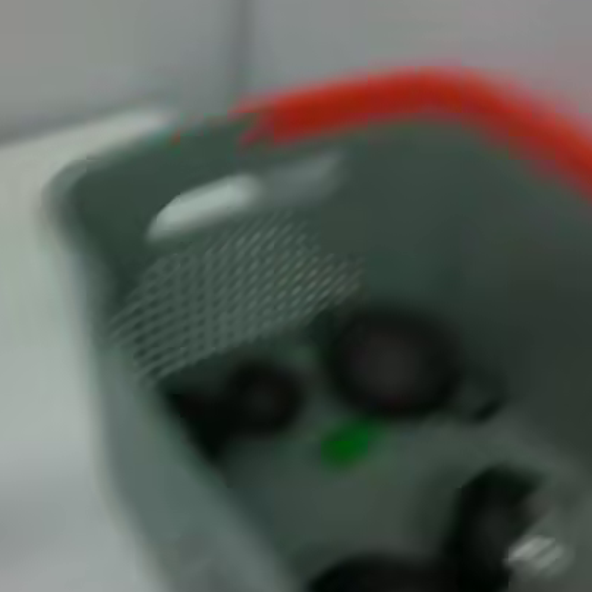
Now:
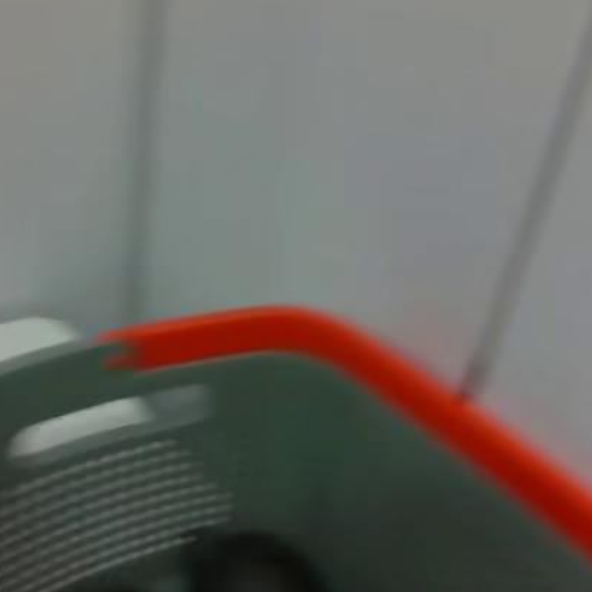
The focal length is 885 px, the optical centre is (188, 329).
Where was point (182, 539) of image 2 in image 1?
[313, 310]
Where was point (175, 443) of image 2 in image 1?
[306, 214]
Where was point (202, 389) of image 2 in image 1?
[333, 161]
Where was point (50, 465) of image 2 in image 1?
[188, 238]
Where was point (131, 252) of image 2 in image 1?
[231, 32]
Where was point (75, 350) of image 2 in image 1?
[210, 118]
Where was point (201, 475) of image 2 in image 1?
[331, 247]
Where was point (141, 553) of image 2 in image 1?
[272, 326]
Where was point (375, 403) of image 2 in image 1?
[519, 159]
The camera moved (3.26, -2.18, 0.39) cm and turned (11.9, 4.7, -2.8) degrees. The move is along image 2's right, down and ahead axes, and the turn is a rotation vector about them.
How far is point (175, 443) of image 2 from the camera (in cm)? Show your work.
Same point in image 1: (306, 214)
Lens distortion: small
Without the rotation = (306, 214) rotated by (-11.9, -4.7, 2.8) degrees = (233, 403)
Shift in x = 233 - 175 = 58 px
Pixels from centre = 233 - 188 = 45 px
Depth = (focal length * move right - pixels from centre * move ahead) / shift = (885 * 3.26 - 45 * 0.39) / 58 = (2885.1 - 17.55) / 58 = 2867.55 / 58 = 49.4 cm
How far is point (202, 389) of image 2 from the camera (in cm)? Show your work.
Same point in image 1: (333, 161)
Lens distortion: small
Without the rotation = (333, 161) rotated by (-11.9, -4.7, 2.8) degrees = (261, 353)
Shift in x = 261 - 202 = 59 px
Pixels from centre = 261 - 188 = 73 px
Depth = (focal length * move right - pixels from centre * move ahead) / shift = (885 * 3.26 - 73 * 0.39) / 59 = (2885.1 - 28.47) / 59 = 2856.63 / 59 = 48.4 cm
